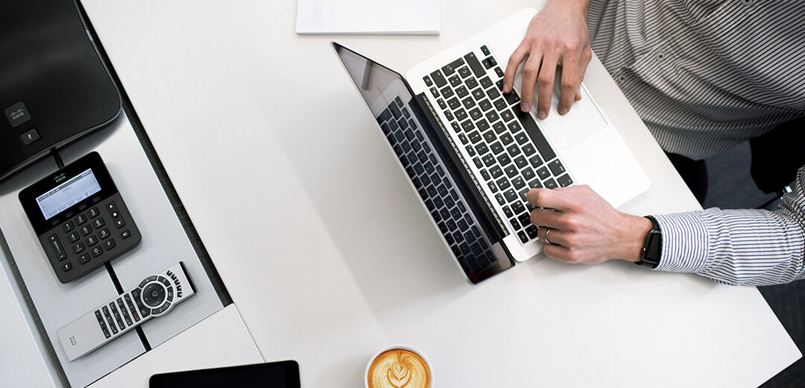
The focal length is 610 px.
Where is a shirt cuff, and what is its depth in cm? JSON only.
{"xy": [683, 242], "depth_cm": 82.6}
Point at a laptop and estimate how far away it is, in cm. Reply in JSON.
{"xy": [490, 146], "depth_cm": 86.7}
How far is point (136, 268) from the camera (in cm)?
90.3
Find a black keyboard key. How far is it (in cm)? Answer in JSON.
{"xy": [536, 136], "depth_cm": 87.2}
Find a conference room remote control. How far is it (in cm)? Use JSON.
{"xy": [127, 311], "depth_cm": 87.3}
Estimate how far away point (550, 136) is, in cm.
88.1
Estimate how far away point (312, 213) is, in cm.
89.9
